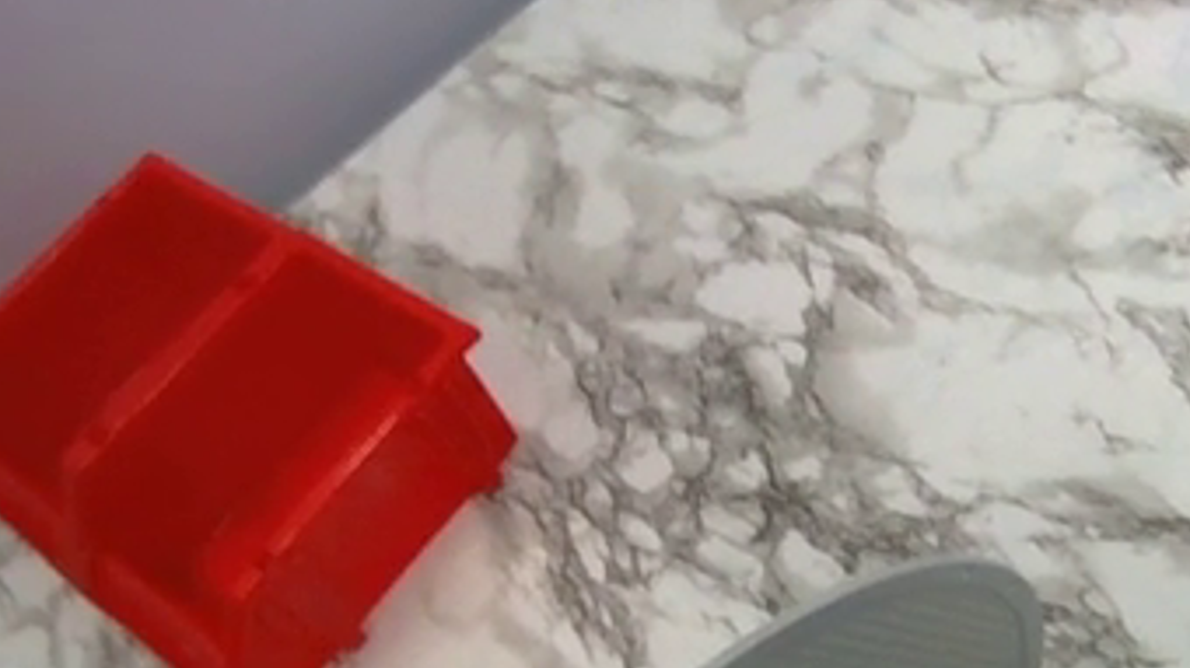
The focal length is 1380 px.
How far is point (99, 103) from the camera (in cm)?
68.4
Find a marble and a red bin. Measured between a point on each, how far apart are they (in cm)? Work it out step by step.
Marble: pixel (880, 225), depth: about 62.3 cm
Red bin: pixel (204, 407), depth: about 59.4 cm
Gap across the image: about 30.7 cm
Depth gap = 62.3 - 59.4 = 2.9 cm
Distance = sqrt(gap across the image^2 + depth gap^2) = sqrt(30.7^2 + 2.9^2) = 30.8 cm
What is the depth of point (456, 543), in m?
0.594
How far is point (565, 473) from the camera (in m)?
0.598
